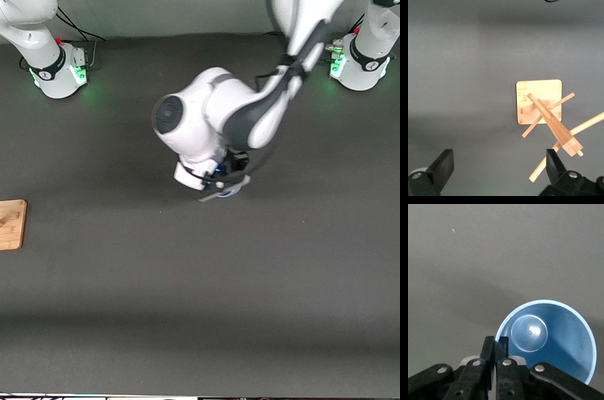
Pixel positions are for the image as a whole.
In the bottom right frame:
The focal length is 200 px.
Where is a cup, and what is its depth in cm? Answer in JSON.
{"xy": [549, 338], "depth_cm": 22.0}
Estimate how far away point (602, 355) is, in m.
0.306
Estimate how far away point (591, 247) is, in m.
0.293
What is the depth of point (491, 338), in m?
0.156
